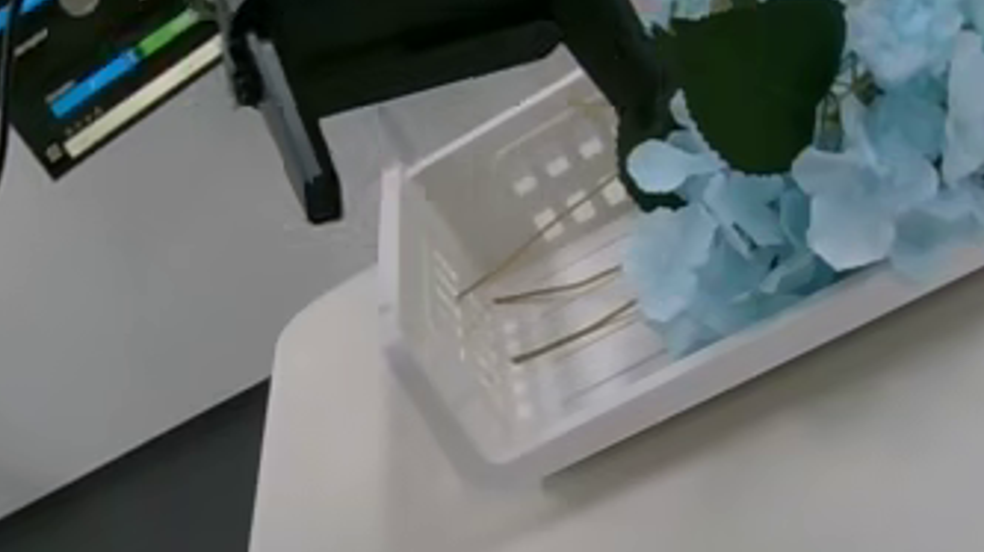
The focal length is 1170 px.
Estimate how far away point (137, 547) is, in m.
2.549
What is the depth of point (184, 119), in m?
2.415
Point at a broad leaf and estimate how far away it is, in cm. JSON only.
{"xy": [757, 90], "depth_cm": 49.8}
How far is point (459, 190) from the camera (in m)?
0.797
